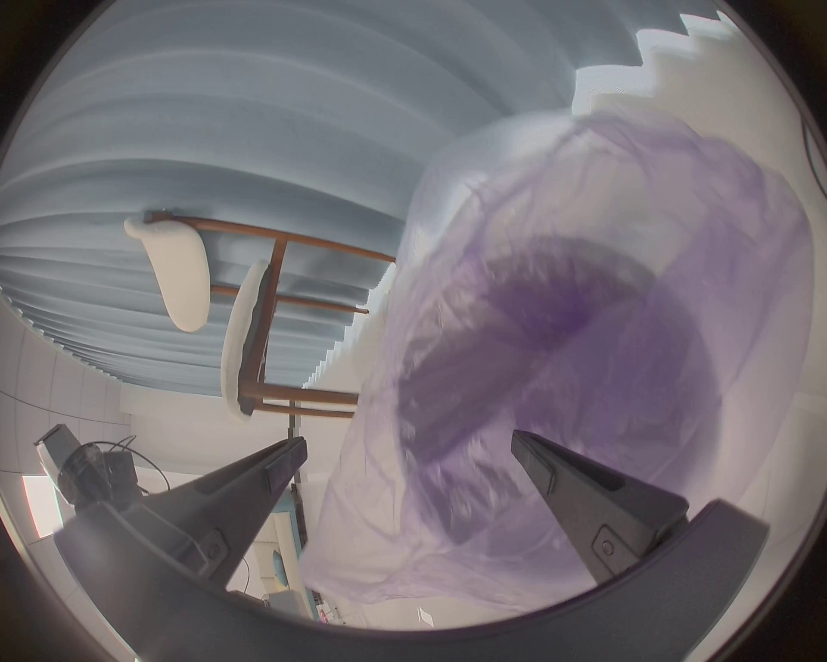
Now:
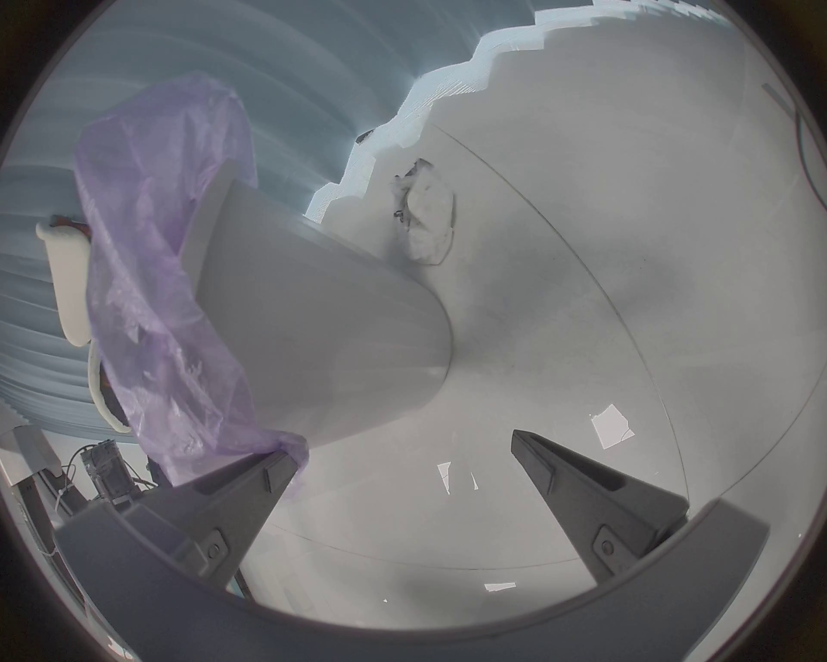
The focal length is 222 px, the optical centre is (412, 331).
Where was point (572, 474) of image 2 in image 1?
on the gripper
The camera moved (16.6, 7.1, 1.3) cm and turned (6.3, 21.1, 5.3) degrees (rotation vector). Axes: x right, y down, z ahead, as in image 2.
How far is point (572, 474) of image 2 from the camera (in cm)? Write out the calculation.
Same point in image 1: it moves with the camera, so can't triangulate
Depth: about 5.1 cm
